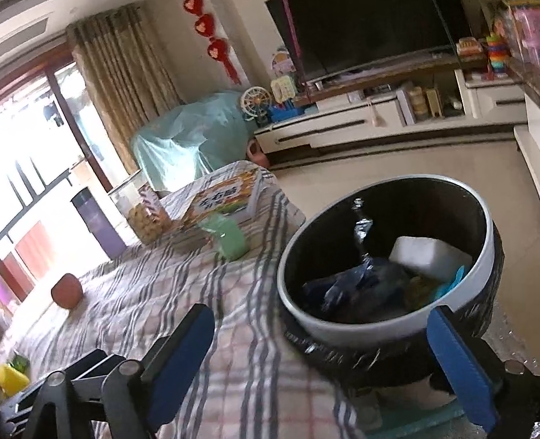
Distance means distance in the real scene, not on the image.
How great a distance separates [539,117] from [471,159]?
1.617 feet

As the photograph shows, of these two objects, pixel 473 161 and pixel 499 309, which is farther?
pixel 473 161

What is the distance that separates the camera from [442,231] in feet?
0.928

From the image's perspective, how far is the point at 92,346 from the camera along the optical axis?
378 mm

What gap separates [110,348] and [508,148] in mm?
1622

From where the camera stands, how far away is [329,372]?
0.626ft

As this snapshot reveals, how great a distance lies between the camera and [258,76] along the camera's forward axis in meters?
2.263

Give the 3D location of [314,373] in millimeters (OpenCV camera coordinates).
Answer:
(30, 116, 197)

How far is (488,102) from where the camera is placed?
1.083 metres

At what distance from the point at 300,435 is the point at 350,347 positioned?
0.237 feet

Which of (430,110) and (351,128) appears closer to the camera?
(430,110)

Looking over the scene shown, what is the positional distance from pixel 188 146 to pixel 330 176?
105.4 centimetres

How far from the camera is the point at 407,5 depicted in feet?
3.753

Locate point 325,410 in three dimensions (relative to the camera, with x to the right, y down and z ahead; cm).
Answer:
(3.4, 13.3, 17.1)

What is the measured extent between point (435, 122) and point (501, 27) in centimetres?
69.3

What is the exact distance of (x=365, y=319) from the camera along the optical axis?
0.737 feet

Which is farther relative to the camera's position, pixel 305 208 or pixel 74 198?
pixel 305 208

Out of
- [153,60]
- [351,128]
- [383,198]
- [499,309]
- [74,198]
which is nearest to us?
[383,198]

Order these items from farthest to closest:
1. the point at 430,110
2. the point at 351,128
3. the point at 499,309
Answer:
1. the point at 351,128
2. the point at 430,110
3. the point at 499,309

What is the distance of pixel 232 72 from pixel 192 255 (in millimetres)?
2226

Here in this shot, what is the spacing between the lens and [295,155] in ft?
6.865

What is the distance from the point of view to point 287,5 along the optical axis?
5.045 feet

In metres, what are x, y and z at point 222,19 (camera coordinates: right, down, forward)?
(-0.458, -1.631, 1.989)
